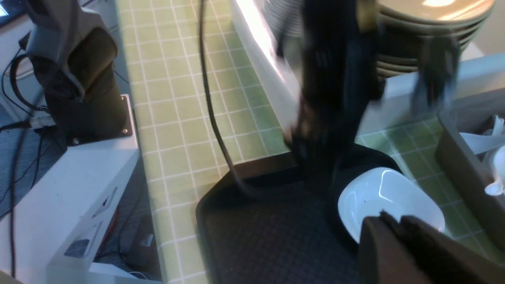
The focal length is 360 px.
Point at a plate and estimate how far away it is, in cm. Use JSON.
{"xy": [381, 190], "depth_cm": 47.8}
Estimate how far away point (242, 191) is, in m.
0.464
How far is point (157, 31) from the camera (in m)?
0.624
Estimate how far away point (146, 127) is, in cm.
51.8
